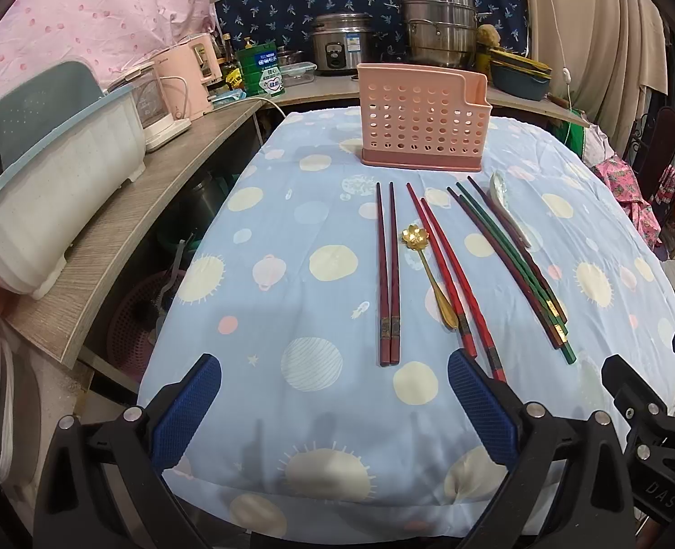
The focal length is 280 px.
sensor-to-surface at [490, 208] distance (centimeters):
30.3
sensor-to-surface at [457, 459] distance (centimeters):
14.6
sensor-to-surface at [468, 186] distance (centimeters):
33.4
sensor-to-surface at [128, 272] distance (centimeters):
55.0
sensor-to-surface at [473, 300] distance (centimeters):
22.3
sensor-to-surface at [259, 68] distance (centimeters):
62.9
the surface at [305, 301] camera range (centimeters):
24.5
